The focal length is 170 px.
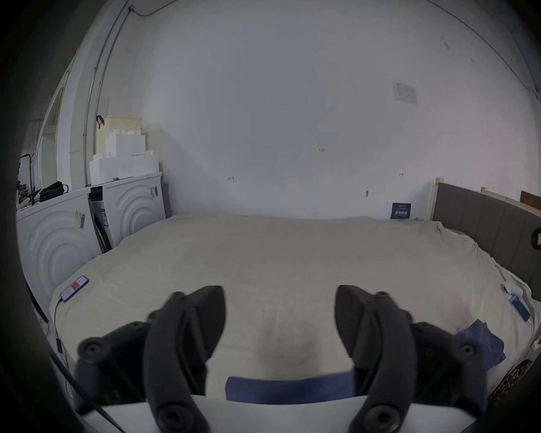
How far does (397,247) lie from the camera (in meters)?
0.66

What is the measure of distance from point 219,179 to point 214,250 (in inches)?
27.48

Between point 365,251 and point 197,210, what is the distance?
4.116 feet

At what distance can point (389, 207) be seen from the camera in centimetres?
108.4

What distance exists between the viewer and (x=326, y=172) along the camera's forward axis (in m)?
1.10

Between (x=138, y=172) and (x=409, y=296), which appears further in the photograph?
(x=138, y=172)

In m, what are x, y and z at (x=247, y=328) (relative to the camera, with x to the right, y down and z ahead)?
(-0.057, 0.272, 0.362)

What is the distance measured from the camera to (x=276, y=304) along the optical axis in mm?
438

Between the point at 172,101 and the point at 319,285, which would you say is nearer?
the point at 319,285

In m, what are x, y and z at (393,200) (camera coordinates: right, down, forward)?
(0.904, -0.114, 1.063)

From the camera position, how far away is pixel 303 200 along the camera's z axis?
1187mm

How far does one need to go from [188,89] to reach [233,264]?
1.41 metres

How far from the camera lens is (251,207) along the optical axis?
1.27 m

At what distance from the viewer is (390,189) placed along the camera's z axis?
104.5 centimetres

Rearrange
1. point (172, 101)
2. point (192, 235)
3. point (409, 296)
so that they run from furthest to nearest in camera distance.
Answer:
point (172, 101)
point (192, 235)
point (409, 296)

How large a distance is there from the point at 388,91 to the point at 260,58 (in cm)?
96.9

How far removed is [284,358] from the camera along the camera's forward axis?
282 mm

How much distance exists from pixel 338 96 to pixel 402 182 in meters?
0.77

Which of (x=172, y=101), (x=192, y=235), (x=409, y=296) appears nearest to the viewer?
(x=409, y=296)

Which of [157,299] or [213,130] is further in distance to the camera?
[213,130]

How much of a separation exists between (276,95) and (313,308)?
1229 mm

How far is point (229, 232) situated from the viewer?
912 mm

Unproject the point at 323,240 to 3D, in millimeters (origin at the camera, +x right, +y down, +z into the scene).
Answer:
(254, 116, 800)
